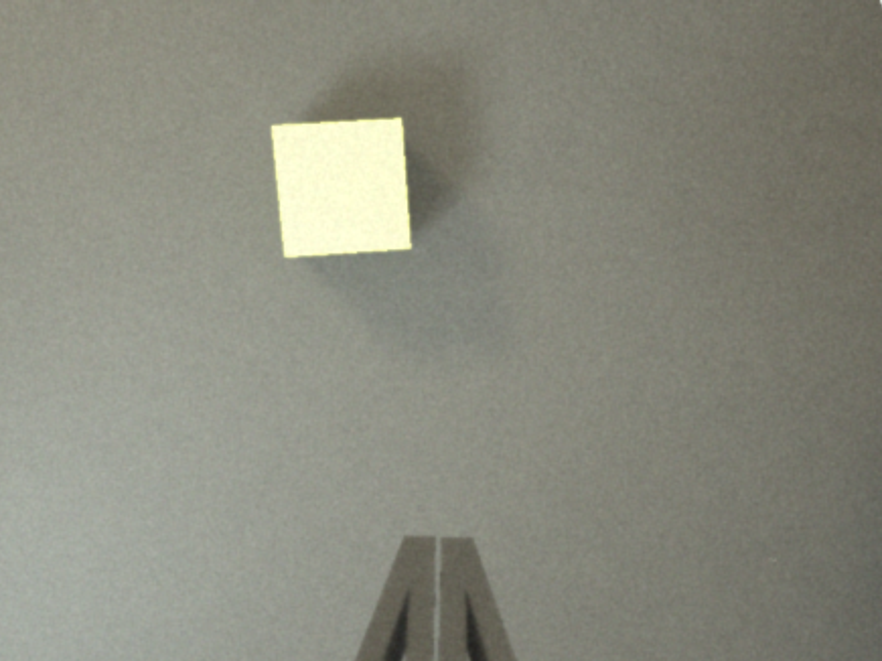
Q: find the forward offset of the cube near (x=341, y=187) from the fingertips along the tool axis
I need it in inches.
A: ~2.9 in
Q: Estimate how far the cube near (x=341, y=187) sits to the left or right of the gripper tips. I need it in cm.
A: left 1.9 cm
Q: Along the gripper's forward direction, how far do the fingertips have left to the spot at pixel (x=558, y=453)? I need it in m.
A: ~0.077 m
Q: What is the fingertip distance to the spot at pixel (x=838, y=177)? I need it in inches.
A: ~5.6 in
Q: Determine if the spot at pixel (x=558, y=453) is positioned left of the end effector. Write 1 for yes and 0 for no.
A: 0
